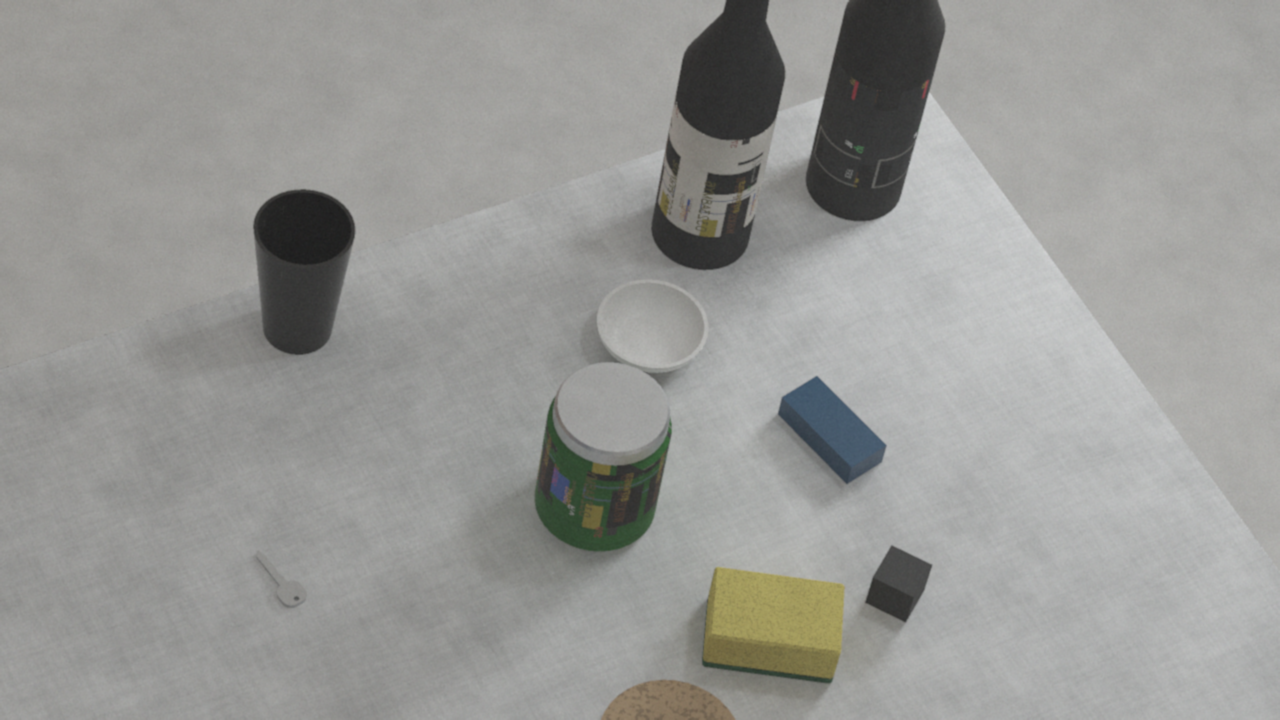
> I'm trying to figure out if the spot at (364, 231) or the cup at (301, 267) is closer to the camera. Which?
The cup at (301, 267).
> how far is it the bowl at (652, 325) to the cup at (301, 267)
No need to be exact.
0.3 meters.
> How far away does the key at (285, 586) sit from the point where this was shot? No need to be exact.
2.5 meters.
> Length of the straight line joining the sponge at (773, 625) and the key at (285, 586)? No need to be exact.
0.3 meters.
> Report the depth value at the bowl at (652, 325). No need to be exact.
2.7 meters.
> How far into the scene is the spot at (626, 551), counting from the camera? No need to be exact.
2.6 meters.
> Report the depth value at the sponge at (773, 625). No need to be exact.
2.5 meters.
